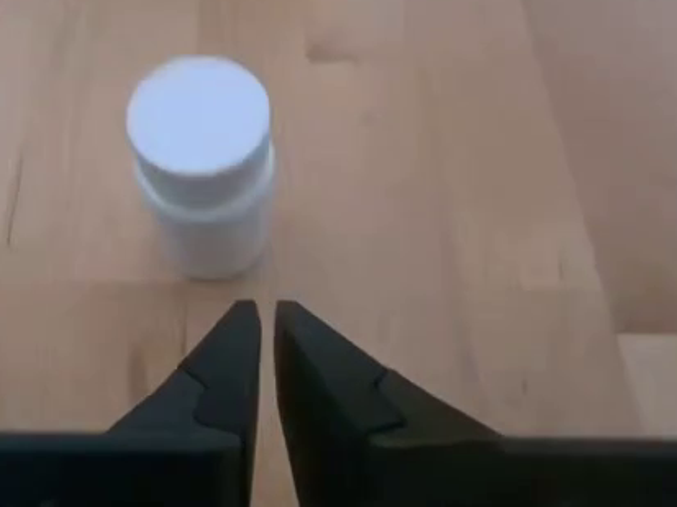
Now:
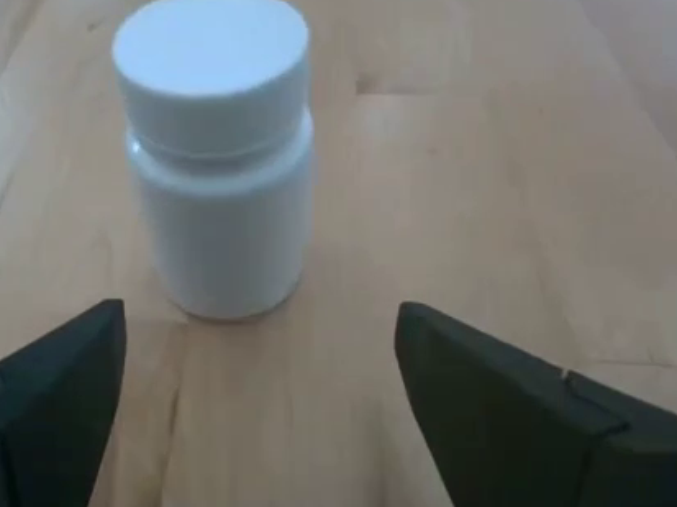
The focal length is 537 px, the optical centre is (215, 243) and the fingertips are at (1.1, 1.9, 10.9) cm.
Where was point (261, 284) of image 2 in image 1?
[238, 259]
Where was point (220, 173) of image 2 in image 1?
[208, 206]
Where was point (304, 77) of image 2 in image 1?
[266, 144]
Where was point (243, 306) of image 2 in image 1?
[226, 272]
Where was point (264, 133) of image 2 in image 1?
[238, 187]
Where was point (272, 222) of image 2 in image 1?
[244, 231]
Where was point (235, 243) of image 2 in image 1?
[220, 243]
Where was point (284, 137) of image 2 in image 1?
[252, 181]
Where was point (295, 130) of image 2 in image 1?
[260, 172]
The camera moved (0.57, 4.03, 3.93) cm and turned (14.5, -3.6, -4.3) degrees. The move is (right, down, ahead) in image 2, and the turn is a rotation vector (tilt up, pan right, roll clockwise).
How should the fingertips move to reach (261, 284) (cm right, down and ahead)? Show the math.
In image 1: (238, 259)
Lens distortion: small
Without the rotation = (238, 259) rotated by (-14.5, 3.6, 4.3) degrees = (267, 403)
Shift in y = 403 - 284 = 119 px
Pixels from centre = 403 - 243 = 160 px
Depth = (focal length * move down - pixels from centre * move ahead) / shift = (537 * 4.03 - 160 * 3.93) / 119 = (2164.11 - 628.8) / 119 = 1535.31 / 119 = 12.9 cm
Right of the camera = (x - centre x) * depth / focal length = (261 - 215) * 12.9 / 537 = 1.1 cm
Down from the camera = (y - centre y) * depth / focal length = (284 - 243) * 12.9 / 537 = 1.0 cm
Offset = (right, down, depth) - fingertips = (1.1, 1.0, 12.9) - (1.1, 1.9, 10.9) = (0.0, -0.9, 2.0) cm
Between the fingers? no
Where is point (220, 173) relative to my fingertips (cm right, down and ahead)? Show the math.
In image 1: (208, 206)
Lens distortion: small
Without the rotation = (208, 206) rotated by (-14.5, 3.6, 4.3) degrees = (240, 344)
Shift in y = 344 - 173 = 171 px
Pixels from centre = 344 - 243 = 101 px
Depth = (focal length * move down - pixels from centre * move ahead) / shift = (537 * 4.03 - 101 * 3.93) / 171 = (2164.11 - 396.93) / 171 = 1767.18 / 171 = 10.3 cm
Right of the camera = (x - centre x) * depth / focal length = (220 - 215) * 10.3 / 537 = 0.1 cm
Down from the camera = (y - centre y) * depth / focal length = (173 - 243) * 10.3 / 537 = -1.3 cm
Offset = (right, down, depth) - fingertips = (0.1, -1.3, 10.3) - (1.1, 1.9, 10.9) = (-1.0, -3.2, -0.6) cm
Between the fingers? no
